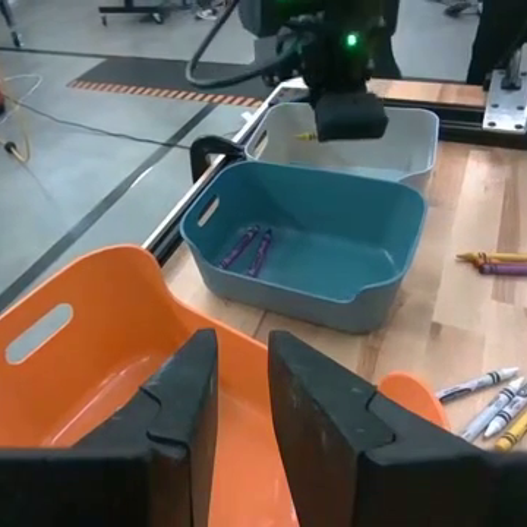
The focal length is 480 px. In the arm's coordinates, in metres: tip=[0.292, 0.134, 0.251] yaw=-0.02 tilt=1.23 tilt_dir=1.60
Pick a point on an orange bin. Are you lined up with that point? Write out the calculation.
Orange bin: at (65, 366)
Spot straight below the gripper: below the picture
Offset right in the picture ~ -0.147 m
Offset up in the picture ~ 0.169 m
Picture right, in the arm's axes = (cos(yaw), sin(yaw)) = (cos(-0.02), sin(-0.02)) = (1.000, -0.020)
Picture up, in the arm's axes = (-sin(yaw), cos(yaw)) = (0.020, 1.000)
Move = offset right * picture right + offset up * picture up = -0.147 * (1.000, -0.020) + 0.169 * (0.020, 1.000) = (-0.144, 0.172) m
Goal = tip + move = (0.292, 0.134) + (-0.144, 0.172) = (0.148, 0.306) m
Distance to move = sqrt((-0.144)**2 + 0.172**2) = 0.224 m
Lined up (within 0.02 m)? 0.224 >= 0.02, so no
